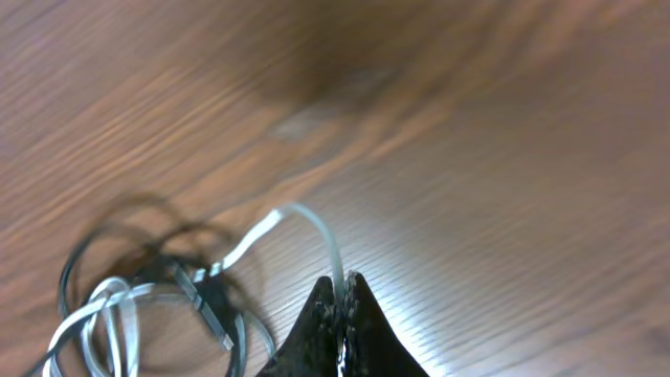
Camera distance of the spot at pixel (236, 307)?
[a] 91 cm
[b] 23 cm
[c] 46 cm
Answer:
[b] 23 cm
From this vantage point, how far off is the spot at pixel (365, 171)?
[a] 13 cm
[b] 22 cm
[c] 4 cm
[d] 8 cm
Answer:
[b] 22 cm
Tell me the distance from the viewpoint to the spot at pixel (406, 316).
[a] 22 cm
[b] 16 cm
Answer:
[a] 22 cm
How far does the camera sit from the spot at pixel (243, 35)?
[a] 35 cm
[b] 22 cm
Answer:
[b] 22 cm
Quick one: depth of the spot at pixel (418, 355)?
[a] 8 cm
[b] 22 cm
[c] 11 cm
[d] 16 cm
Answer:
[b] 22 cm
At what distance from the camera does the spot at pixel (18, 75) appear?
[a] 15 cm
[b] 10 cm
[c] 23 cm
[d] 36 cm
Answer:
[c] 23 cm
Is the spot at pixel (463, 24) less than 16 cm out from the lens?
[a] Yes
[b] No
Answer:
[b] No
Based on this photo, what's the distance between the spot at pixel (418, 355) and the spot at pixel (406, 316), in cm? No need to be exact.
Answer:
3 cm
